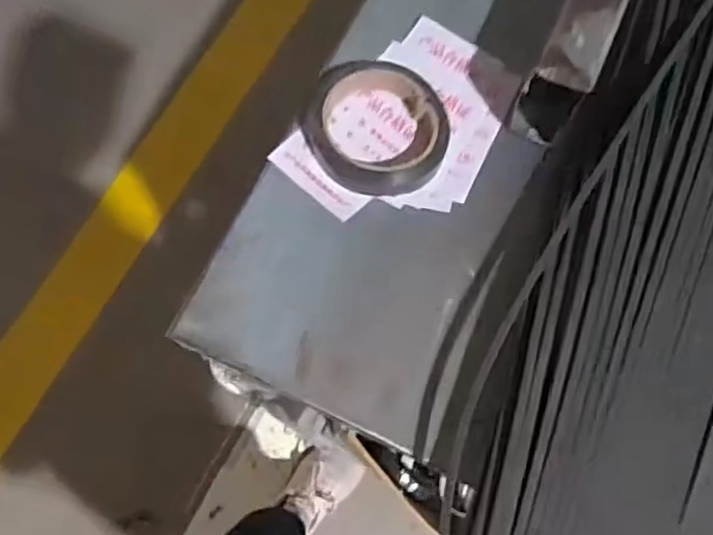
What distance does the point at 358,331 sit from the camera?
435 mm

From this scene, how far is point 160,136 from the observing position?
4.764 feet

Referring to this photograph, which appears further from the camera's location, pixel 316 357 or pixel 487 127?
pixel 487 127

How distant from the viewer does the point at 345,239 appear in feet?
1.479

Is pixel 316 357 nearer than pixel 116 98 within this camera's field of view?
Yes

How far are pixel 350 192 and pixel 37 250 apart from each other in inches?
52.19

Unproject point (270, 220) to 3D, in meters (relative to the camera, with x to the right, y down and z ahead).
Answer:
(-0.059, -0.032, 0.451)

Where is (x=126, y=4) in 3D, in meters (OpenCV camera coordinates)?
(-0.558, -0.636, 1.580)

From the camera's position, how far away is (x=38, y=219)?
1.554 metres

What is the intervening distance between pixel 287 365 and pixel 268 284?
5.6 centimetres

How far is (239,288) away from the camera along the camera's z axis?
43.9 centimetres

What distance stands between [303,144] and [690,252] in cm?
26.8

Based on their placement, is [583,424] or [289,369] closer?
[583,424]

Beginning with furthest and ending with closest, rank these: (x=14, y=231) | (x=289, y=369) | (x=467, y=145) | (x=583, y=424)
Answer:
(x=14, y=231), (x=467, y=145), (x=289, y=369), (x=583, y=424)

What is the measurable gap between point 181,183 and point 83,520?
2.353 ft

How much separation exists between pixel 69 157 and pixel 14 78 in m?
0.211

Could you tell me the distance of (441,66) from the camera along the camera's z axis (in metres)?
0.502

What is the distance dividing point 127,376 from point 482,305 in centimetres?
106.7

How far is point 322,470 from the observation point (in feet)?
3.882

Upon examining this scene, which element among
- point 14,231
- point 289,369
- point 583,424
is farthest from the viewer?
point 14,231

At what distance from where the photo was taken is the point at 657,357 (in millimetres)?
377

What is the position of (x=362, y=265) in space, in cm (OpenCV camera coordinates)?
(0.4, -0.2, 44.8)

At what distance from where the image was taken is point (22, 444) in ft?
4.218
